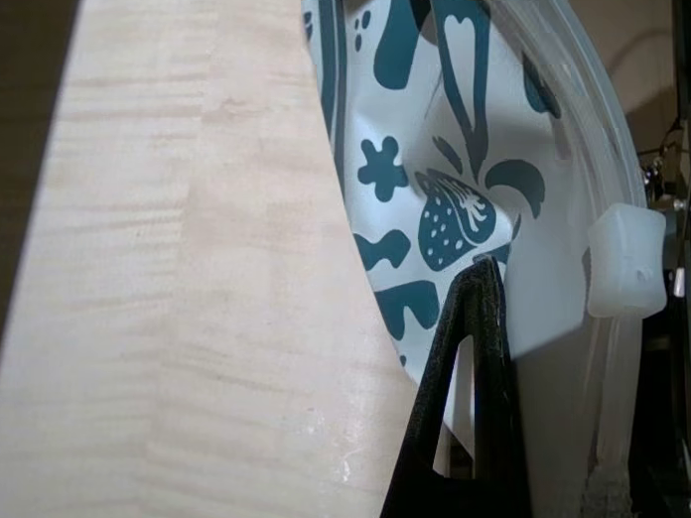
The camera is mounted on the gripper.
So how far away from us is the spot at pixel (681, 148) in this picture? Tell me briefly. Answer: Maybe 45.9 cm.
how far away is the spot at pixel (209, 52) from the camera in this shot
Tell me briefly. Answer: Depth: 35.7 cm.
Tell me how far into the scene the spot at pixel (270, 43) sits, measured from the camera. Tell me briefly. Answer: Maybe 35.3 cm.
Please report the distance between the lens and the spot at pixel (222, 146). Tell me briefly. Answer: 33.8 cm or so.
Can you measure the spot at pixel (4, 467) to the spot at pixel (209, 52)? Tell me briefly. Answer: 22.2 cm or so.
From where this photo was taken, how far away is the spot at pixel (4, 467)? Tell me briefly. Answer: Maybe 30.6 cm.
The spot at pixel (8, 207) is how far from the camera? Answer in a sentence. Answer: The spot at pixel (8, 207) sits about 34.9 cm away.
